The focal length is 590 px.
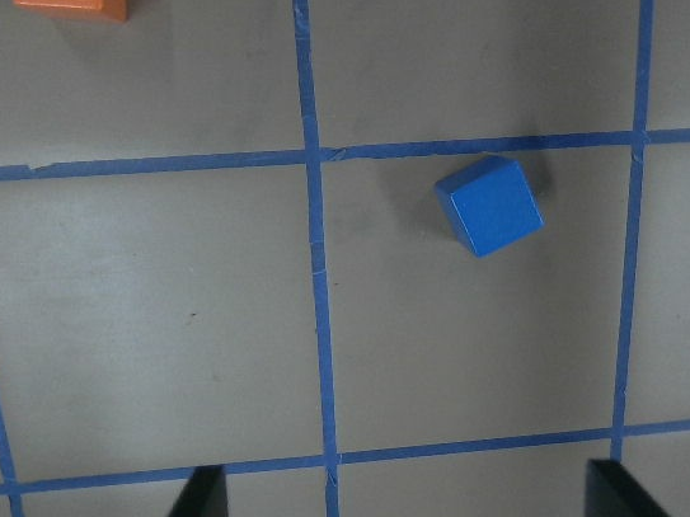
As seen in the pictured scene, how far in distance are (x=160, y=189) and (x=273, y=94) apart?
0.335 feet

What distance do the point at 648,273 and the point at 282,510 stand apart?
345 millimetres

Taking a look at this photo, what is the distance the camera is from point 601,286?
0.451 metres

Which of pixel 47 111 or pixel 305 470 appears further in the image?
pixel 305 470

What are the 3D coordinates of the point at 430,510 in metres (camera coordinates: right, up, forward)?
(0.071, -0.209, 0.489)

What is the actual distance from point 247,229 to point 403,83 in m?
0.149

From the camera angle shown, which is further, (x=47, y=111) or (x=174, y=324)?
(x=174, y=324)

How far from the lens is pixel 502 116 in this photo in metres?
0.415

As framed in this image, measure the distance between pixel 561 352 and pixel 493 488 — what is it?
0.129 m

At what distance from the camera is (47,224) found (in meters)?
0.413

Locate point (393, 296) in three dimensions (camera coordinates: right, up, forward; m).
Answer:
(0.036, -0.029, 0.442)

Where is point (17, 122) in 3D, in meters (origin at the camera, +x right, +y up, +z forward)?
(-0.217, 0.090, 0.396)

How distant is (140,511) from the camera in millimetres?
471

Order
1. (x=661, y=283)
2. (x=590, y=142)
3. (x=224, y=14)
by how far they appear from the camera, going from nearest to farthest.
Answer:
(x=224, y=14), (x=590, y=142), (x=661, y=283)

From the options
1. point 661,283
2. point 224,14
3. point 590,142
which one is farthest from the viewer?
point 661,283

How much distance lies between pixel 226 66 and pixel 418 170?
0.487ft

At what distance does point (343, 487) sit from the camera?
0.478 m

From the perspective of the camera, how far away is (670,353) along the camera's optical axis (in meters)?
0.470

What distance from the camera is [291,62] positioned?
39.8 centimetres

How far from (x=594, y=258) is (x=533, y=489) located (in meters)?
0.202

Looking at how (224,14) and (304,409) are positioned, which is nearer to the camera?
(224,14)

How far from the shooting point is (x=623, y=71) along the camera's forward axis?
16.29 inches

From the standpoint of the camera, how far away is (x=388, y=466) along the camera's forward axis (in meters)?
0.476
